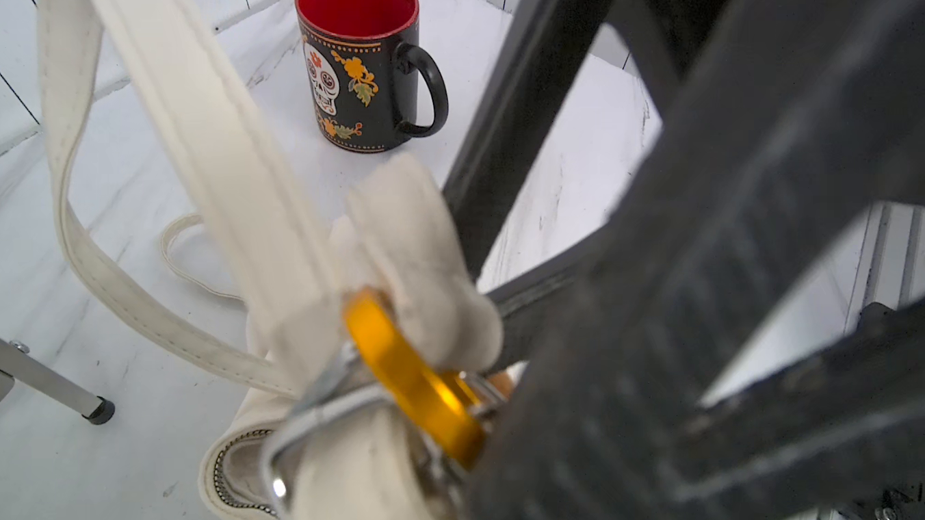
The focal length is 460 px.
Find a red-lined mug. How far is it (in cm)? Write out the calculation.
Location: (359, 10)
Opposite edges: (307, 72), (417, 44)
Size in pixels = √((417 - 307)² + (72 - 44)²) = 114 px
Actual size ≈ 9.4 cm
Distance from the camera = focal length · actual size / size in pixels = 460 · 9.4 / 114 = 37.9 cm
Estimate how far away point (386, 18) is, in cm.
41.6
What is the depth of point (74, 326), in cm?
33.0
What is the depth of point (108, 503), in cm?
28.0
